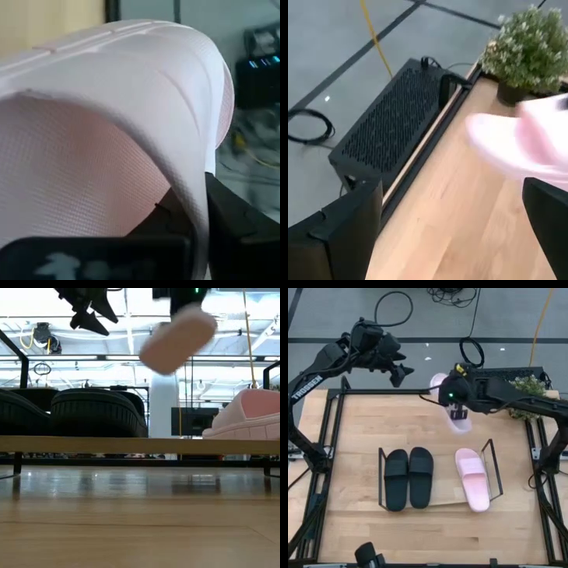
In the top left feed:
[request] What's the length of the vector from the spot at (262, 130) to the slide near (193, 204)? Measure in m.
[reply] I get 2.67 meters.
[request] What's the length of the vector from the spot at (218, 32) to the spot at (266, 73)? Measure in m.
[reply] I get 0.55 meters.
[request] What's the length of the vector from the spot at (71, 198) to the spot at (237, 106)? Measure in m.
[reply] I get 2.38 meters.
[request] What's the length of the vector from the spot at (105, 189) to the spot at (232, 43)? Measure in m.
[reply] I get 2.46 meters.
